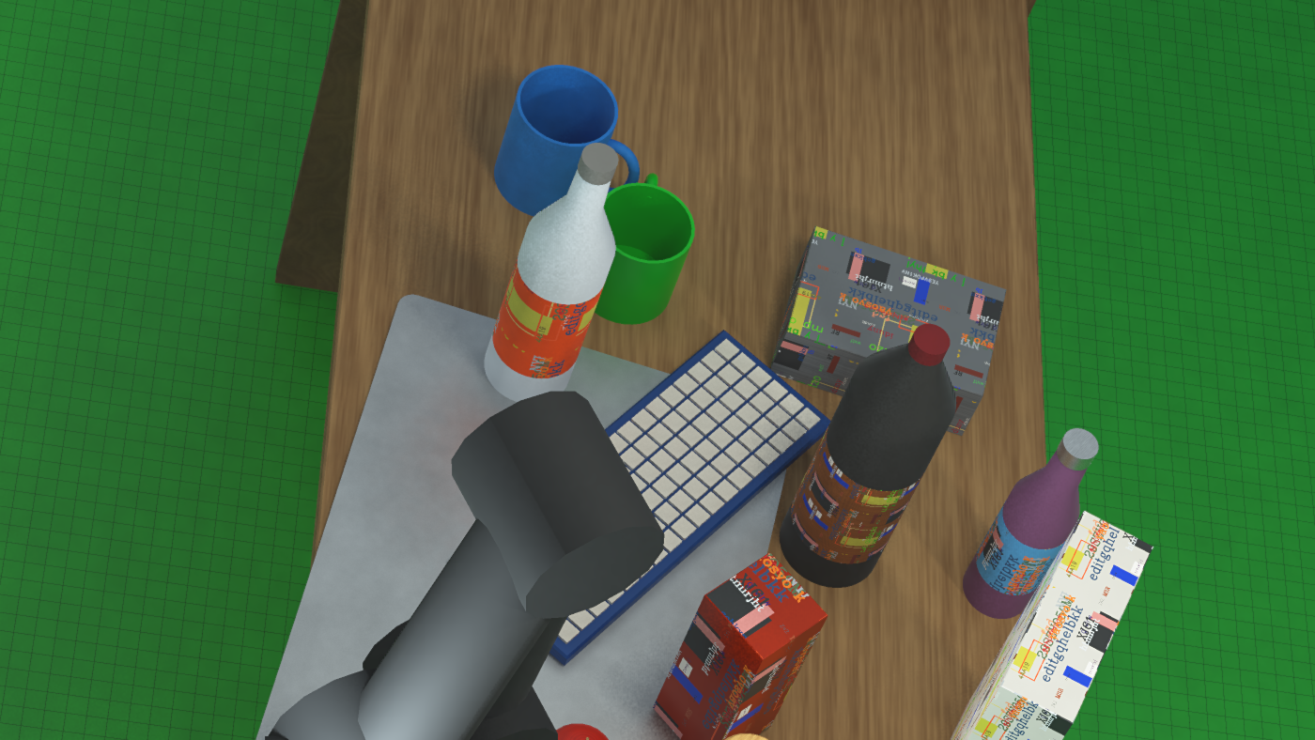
1. At what distance from the camera does the point at (x=826, y=274) appear in m?
3.15 m
2. does the camera sit more than 6.5 m from the point at (x=746, y=498)
(yes/no)
no
3. Tell me the distance between the camera and the box near (x=881, y=312). Measure in m.
3.14 m
